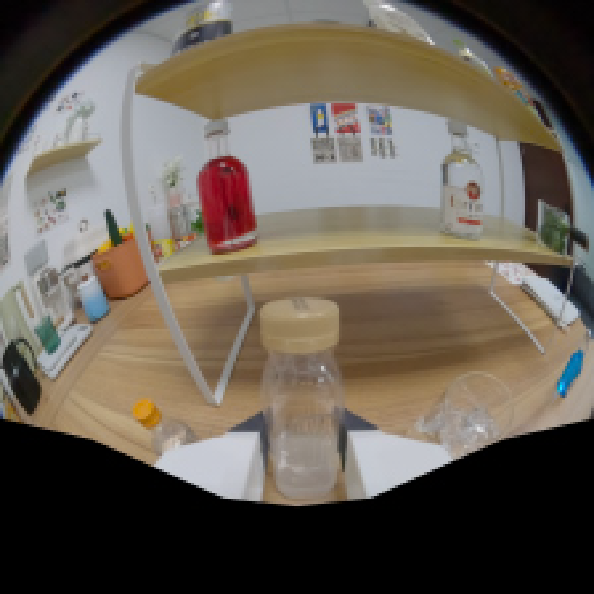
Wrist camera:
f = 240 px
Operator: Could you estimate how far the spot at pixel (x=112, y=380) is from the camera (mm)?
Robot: 254 millimeters
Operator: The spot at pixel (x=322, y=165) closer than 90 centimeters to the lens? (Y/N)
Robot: N
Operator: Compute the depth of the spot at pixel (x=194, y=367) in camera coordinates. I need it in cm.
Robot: 19.1 centimeters
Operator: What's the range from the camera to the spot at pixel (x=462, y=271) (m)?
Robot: 0.445 meters
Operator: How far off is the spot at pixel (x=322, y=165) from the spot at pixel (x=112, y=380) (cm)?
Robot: 191.3 centimeters
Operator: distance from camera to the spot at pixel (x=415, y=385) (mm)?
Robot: 216 millimeters
